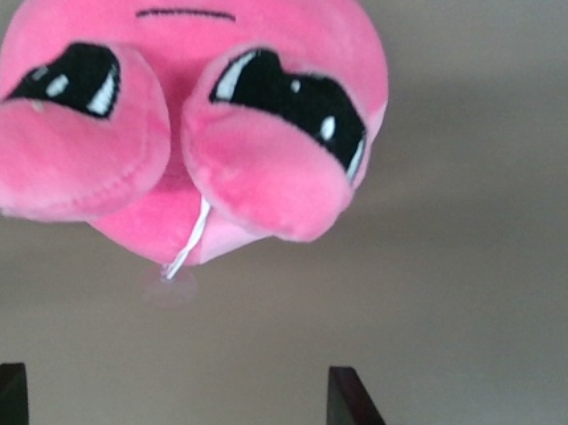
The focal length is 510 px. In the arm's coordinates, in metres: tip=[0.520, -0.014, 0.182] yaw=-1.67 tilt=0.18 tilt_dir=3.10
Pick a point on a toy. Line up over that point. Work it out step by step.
Toy: at (158, 123)
Where the gripper would land: (194, 200)
Offset right in the picture ≈ -0.005 m
Offset up in the picture ≈ 0.081 m
Picture right, in the arm's axes = (cos(yaw), sin(yaw)) = (cos(-1.67), sin(-1.67)) = (-0.099, -0.995)
Picture up, in the arm's axes = (-sin(yaw), cos(yaw)) = (0.995, -0.099)
Move = offset right · picture right + offset up · picture up = -0.005 · (-0.099, -0.995) + 0.081 · (0.995, -0.099) = (0.081, -0.003) m
Goal = tip + move = (0.520, -0.014) + (0.081, -0.003) = (0.601, -0.017) m
Distance to move = √(0.081² + (-0.003)²) = 0.081 m
Lined up before moving (within 0.02 m)? 0.081 ≥ 0.02, so no
